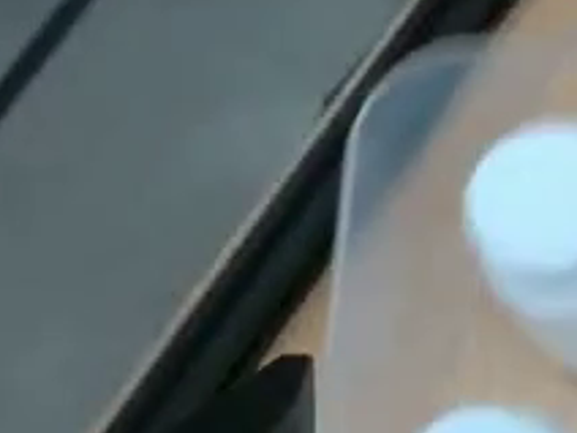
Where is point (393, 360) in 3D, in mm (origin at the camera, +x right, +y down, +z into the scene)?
(31, 42, 253)

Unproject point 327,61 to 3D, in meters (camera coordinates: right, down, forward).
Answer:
(0.064, -0.232, 1.338)

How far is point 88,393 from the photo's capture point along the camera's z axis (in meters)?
1.29

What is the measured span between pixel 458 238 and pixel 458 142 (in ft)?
0.11

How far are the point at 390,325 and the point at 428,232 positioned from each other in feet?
0.10

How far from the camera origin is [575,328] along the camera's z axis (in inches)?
7.65

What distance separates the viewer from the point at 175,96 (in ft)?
4.71

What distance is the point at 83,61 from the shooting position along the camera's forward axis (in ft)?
5.09

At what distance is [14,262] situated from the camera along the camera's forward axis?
1442 mm

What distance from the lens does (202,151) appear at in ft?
4.50

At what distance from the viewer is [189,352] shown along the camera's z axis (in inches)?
10.32

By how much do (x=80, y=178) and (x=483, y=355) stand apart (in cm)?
127.2

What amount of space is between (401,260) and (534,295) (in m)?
0.08

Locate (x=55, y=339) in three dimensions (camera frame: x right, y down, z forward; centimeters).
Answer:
(-33.9, 18.3, 135.2)

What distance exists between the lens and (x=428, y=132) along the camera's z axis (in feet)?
0.90

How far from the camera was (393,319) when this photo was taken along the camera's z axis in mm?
258

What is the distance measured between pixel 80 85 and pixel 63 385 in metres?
0.51
